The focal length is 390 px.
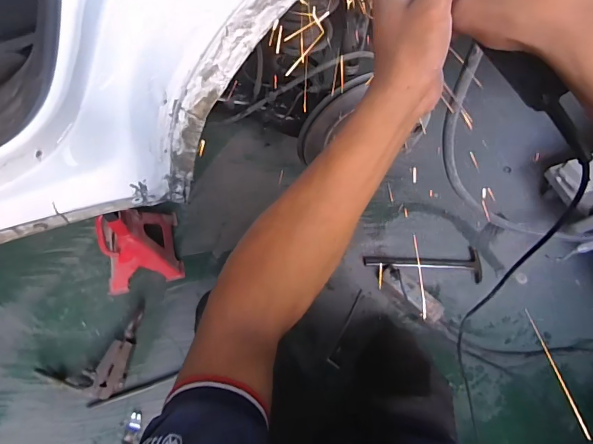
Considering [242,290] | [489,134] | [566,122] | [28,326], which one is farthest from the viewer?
[489,134]

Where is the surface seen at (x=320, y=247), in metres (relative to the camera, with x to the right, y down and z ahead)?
(0.020, 0.021, 0.332)

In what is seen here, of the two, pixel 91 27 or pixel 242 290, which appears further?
pixel 91 27

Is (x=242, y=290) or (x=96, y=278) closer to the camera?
(x=242, y=290)

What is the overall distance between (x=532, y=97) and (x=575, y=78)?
0.301ft

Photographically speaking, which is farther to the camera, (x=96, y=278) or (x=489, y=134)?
(x=489, y=134)

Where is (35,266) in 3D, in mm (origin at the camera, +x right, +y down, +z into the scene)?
(-699, 120, 1049)

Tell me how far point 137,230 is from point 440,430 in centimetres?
75.5

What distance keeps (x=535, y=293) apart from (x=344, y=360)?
0.561 m

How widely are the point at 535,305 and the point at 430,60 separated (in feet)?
3.286

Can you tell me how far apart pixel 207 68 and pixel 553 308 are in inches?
42.50

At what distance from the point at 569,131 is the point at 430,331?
0.734 m

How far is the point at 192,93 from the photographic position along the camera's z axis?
441mm

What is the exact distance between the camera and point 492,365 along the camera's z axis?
98.7cm

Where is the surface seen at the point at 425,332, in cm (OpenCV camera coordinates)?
(32.8, 28.1, 99.7)

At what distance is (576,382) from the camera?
3.162 ft

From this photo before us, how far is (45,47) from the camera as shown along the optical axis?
494 millimetres

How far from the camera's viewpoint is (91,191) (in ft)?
2.074

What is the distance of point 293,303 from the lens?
0.343 meters

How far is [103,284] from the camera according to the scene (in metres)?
1.029

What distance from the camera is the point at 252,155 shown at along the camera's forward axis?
3.991 ft

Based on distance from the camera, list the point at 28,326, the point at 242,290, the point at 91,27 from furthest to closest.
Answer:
the point at 28,326
the point at 91,27
the point at 242,290

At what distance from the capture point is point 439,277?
1063mm
